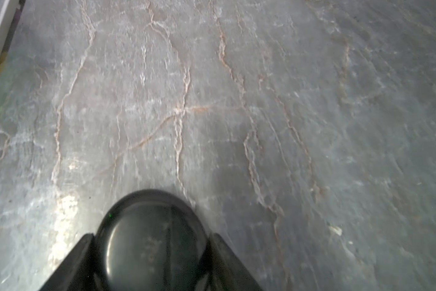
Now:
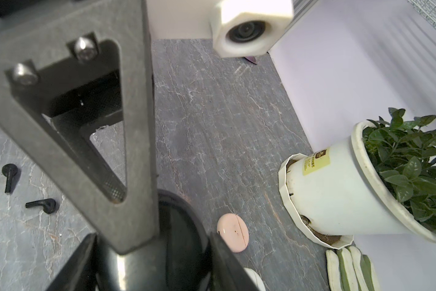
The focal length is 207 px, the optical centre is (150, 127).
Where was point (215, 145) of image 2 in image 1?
out of view
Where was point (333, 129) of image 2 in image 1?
out of view
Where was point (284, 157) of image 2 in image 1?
out of view
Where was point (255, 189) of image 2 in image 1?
out of view
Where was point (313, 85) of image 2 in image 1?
out of view
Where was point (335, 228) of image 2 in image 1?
out of view
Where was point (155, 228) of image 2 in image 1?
moved
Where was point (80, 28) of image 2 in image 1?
out of view
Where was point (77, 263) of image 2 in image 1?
on the gripper
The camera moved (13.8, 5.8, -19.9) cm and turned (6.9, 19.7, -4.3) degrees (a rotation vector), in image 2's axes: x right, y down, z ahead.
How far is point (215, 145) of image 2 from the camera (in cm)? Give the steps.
In image 1: out of view, so can't triangulate
Depth by eye ≈ 39.3 cm
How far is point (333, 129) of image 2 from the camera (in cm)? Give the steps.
In image 1: out of view, so can't triangulate
Depth by eye ≈ 48.3 cm
